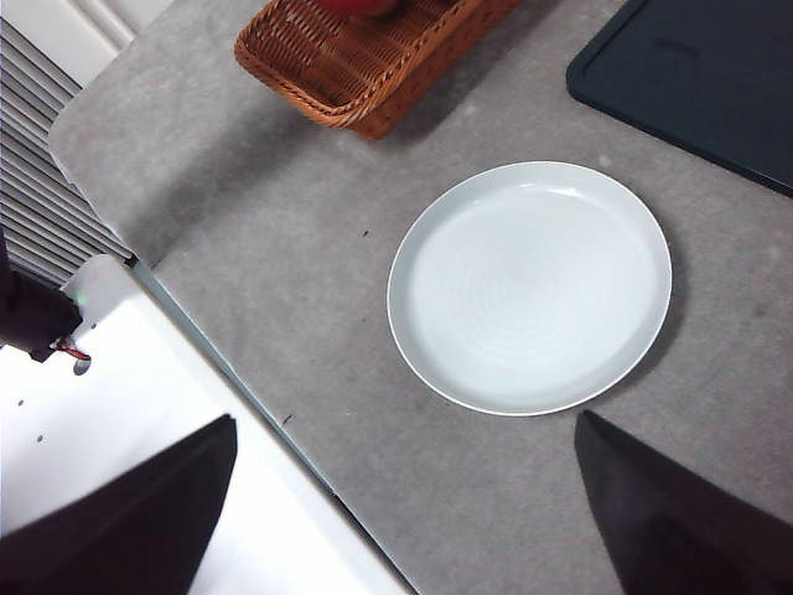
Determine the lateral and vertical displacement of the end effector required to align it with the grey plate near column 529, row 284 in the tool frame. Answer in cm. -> Right by 8.4 centimeters and down by 5.9 centimeters
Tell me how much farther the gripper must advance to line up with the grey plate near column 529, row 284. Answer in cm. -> 25.4 centimeters
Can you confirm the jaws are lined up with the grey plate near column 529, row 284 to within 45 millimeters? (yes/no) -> No
